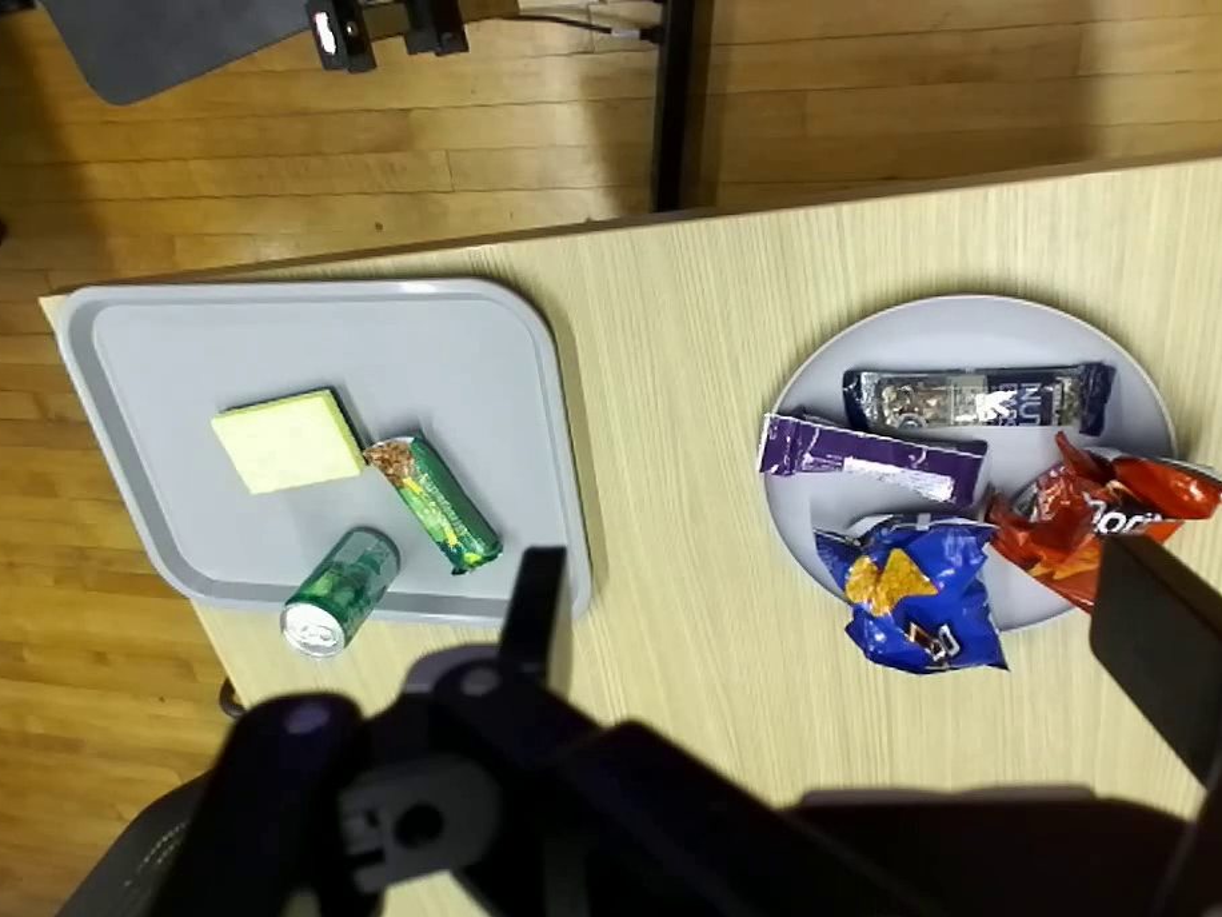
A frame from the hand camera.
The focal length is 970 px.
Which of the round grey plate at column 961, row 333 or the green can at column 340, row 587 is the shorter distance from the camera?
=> The round grey plate is closest.
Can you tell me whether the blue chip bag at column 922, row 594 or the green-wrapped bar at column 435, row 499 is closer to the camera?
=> The blue chip bag, it seems.
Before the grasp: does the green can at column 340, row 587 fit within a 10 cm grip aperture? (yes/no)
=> yes
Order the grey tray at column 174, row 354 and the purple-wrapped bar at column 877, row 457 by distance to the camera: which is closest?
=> That would be the purple-wrapped bar.
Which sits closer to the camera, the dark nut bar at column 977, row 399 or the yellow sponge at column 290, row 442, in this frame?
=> The dark nut bar, it seems.
